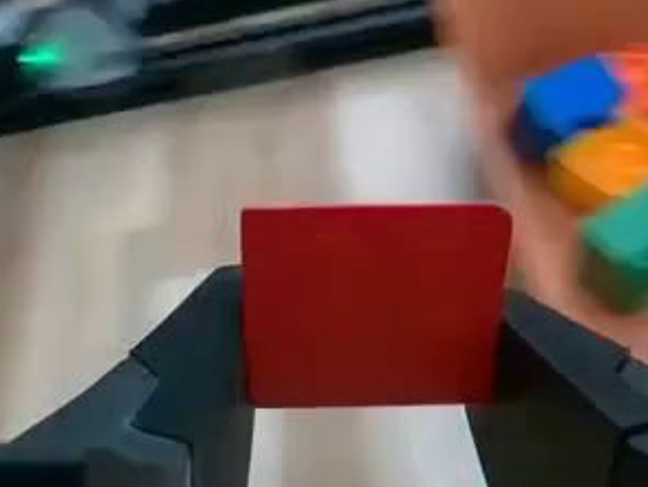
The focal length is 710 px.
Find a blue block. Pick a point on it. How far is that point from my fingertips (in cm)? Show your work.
Where the fingertips would meet: pixel (362, 298), depth ≈ 10.9 cm
Blue block: pixel (570, 103), depth ≈ 24.8 cm
Forward = object depth - fingertip depth = 24.8 - 10.9 = 13.9 cm
Right of the fingertips ≈ 8.7 cm
Down from the fingertips ≈ -4.4 cm
Total distance = sqrt(forward^2 + right^2 + down^2) = sqrt(13.9^2 + 8.7^2 + (-4.4)^2) = 17.0 cm
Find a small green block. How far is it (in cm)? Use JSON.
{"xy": [642, 236], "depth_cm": 21.8}
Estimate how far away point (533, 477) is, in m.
0.075
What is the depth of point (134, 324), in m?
0.275
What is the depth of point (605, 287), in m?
0.230
